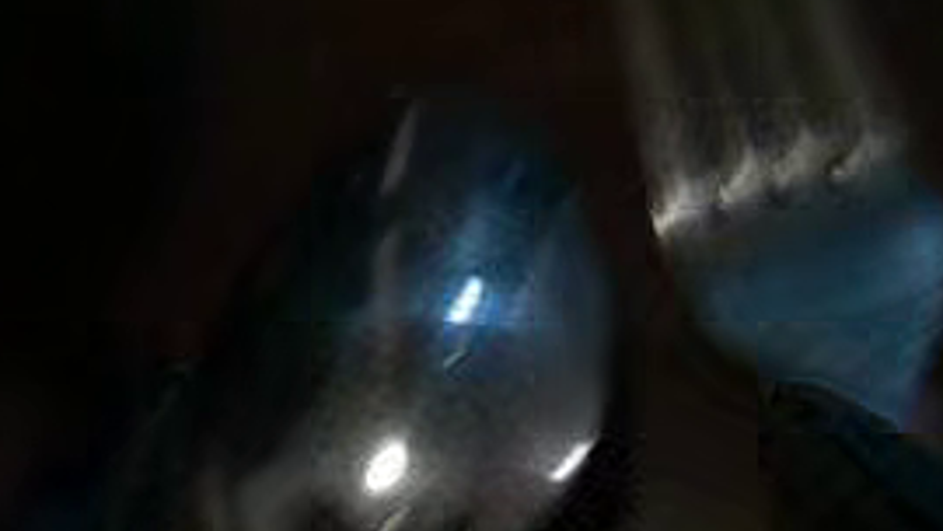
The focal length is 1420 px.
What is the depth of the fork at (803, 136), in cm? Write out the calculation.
Actual size ≈ 2.8 cm
Endpoints: (650, 208), (894, 95)
Size in pixels = √((894 - 650)² + (208 - 95)²) = 269 px
Depth = focal length × actual size / size in pixels = 1420 × 2.8 / 269 = 14.8 cm
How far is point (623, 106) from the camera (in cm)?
15.6
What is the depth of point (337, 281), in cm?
12.5
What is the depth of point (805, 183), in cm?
14.3
